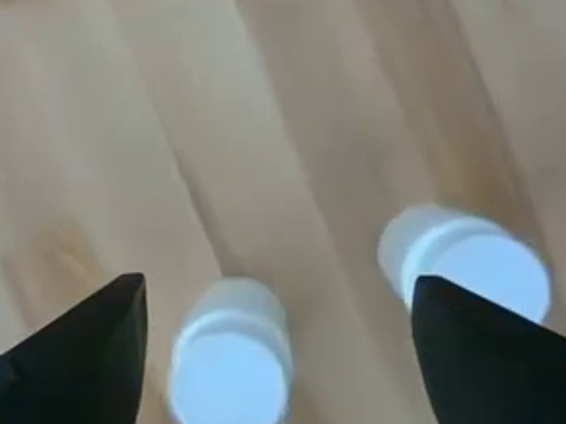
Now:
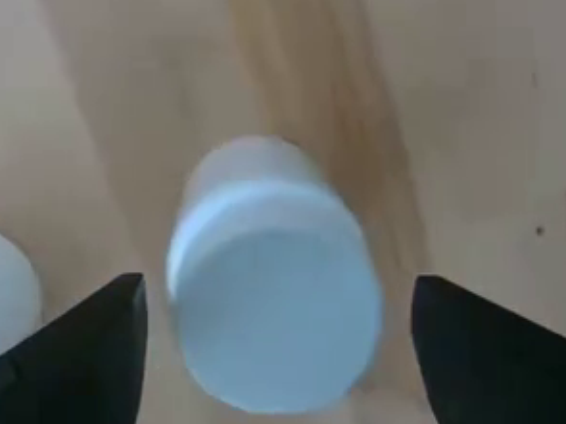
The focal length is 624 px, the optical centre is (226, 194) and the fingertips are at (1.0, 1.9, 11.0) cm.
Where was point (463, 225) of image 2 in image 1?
out of view
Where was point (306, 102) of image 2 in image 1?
[462, 176]
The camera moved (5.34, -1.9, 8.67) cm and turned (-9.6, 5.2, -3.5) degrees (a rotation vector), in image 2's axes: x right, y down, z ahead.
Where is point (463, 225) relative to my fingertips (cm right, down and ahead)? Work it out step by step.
Same point in image 1: out of view, so can't triangulate
Depth by eye ~ 18.6 cm
Right of the camera = (x - centre x) * depth / focal length = (463 - 226) * 18.6 / 624 = 7.1 cm
Down from the camera = (y - centre y) * depth / focal length = (225 - 194) * 18.6 / 624 = 0.9 cm
From the fingertips = (right, down, depth) - fingertips = (7.1, 0.9, 18.6) - (1.0, 1.9, 11.0) = (6.1, -1.0, 7.6) cm
Between the fingers? no
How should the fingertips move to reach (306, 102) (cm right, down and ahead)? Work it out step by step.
Same point in image 1: (462, 176)
Lens distortion: small
Corrected for the turn = (462, 176) rotated by (9.6, -5.2, 3.5) degrees = (406, 85)
Shift in x = 406 - 306 = 100 px
Pixels from centre = 406 - 226 = 180 px
Depth = (focal length * move right - pixels from centre * move ahead) / shift = (624 * 5.34 - 180 * 8.67) / 100 = (3332.16 - 1560.6) / 100 = 1771.56 / 100 = 17.7 cm
Right of the camera = (x - centre x) * depth / focal length = (306 - 226) * 17.7 / 624 = 2.3 cm
Down from the camera = (y - centre y) * depth / focal length = (102 - 194) * 17.7 / 624 = -2.6 cm
From the fingertips = (right, down, depth) - fingertips = (2.3, -2.6, 17.7) - (1.0, 1.9, 11.0) = (1.3, -4.5, 6.7) cm
Between the fingers? no
